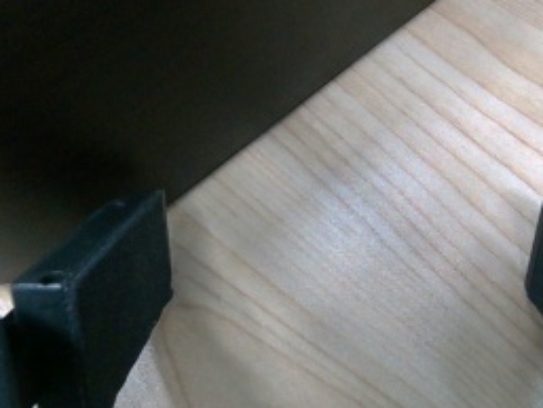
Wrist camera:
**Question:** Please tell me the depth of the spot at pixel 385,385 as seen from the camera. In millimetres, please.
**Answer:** 90 mm

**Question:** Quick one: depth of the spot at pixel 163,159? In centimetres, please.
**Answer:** 9.7 cm

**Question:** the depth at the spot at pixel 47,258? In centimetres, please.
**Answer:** 6.4 cm

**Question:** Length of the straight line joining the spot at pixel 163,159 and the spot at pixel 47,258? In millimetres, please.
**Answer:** 38 mm

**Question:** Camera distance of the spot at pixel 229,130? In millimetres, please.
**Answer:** 106 mm

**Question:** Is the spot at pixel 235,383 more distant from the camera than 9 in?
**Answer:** No

